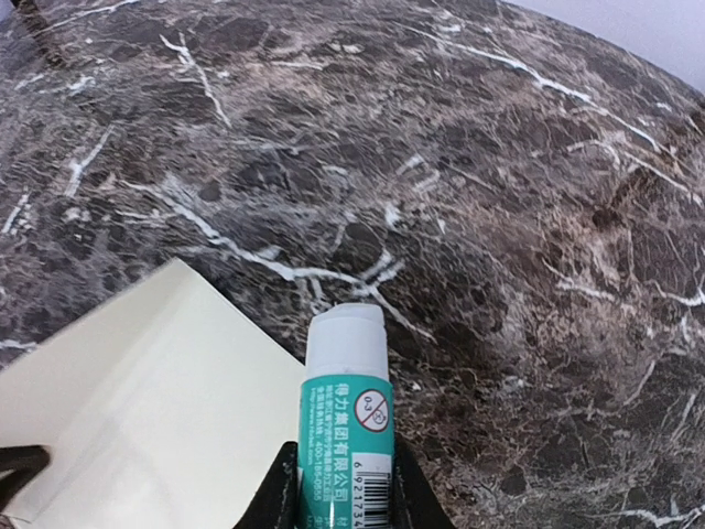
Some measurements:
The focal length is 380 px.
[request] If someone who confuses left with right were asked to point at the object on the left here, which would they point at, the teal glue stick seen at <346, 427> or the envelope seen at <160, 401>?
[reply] the teal glue stick
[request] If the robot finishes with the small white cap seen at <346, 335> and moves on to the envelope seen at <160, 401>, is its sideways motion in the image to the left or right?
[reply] left
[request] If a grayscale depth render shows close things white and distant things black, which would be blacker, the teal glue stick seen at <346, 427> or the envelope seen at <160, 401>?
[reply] the envelope
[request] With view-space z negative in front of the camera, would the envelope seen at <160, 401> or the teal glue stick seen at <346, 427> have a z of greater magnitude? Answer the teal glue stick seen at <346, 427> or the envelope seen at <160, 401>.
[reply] the envelope
